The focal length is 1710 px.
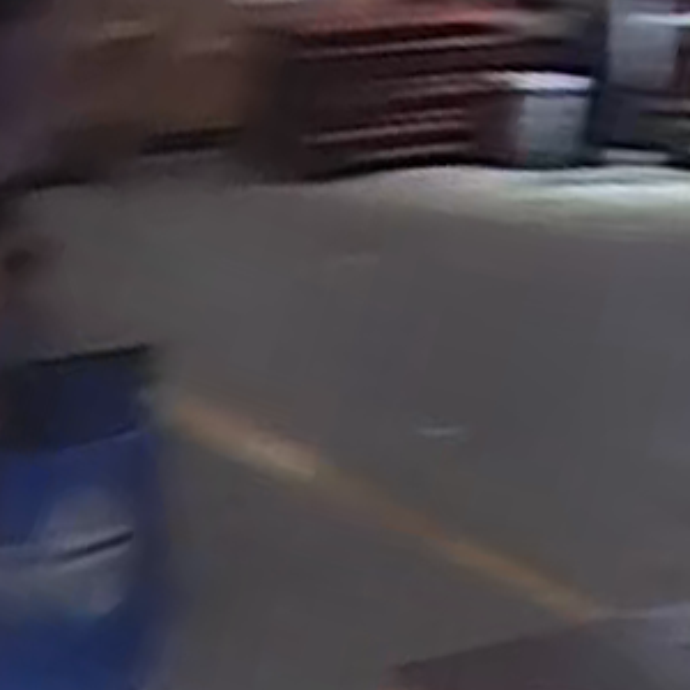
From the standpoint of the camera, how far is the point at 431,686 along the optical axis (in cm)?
232.6

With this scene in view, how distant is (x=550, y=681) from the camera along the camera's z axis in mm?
2365

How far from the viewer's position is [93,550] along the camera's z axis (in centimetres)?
273.5

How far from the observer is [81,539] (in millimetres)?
2672
